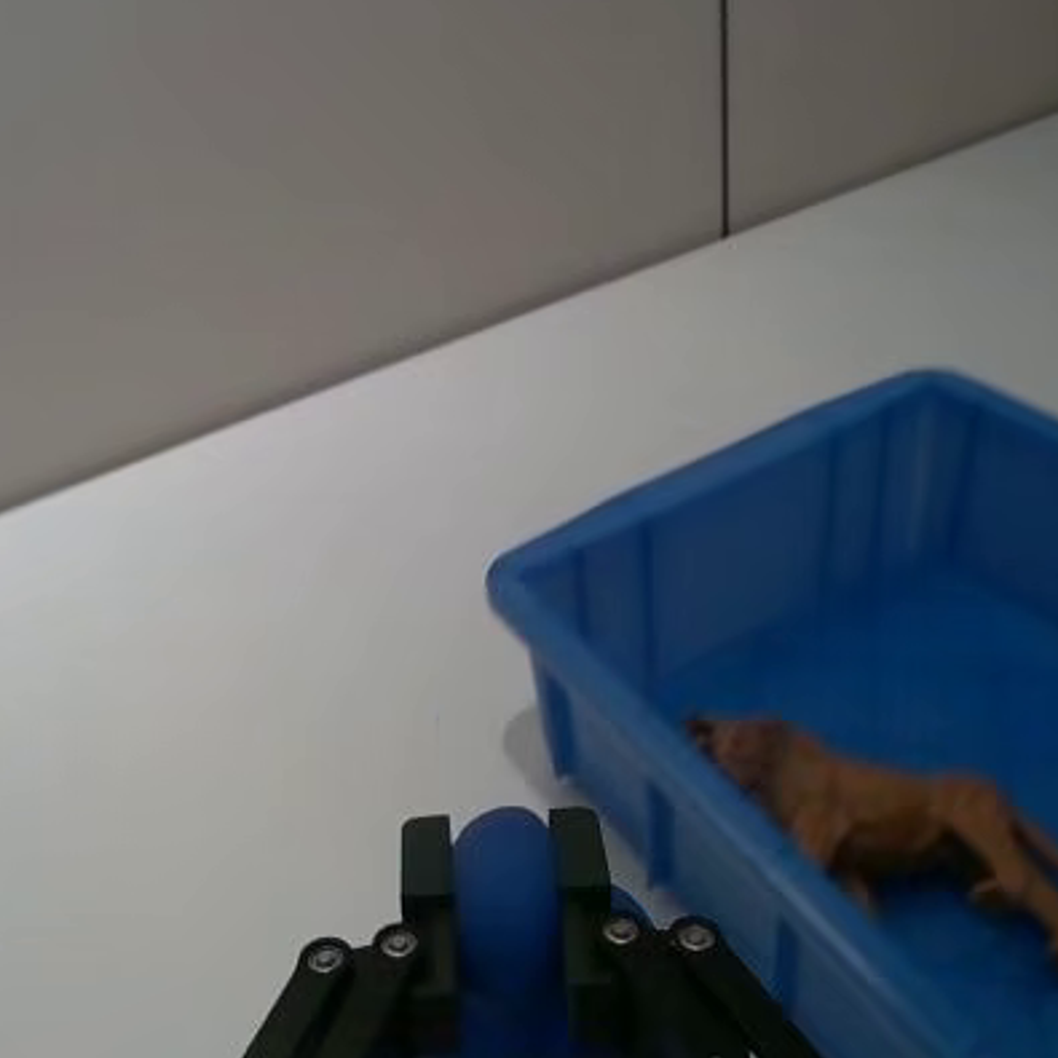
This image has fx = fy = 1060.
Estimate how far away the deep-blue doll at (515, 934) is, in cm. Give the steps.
Physical span ≈ 1.4 cm
Endpoints: (461, 936), (557, 934)
Span in the image = √((557 - 461)² + (936 - 934)²) = 96 px
Distance from the camera = focal length · physical span / span in the image = 1060 · 1.4 / 96 = 15.5 cm
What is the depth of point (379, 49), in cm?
48.2
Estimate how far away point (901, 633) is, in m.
0.340
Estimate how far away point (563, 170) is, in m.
0.558
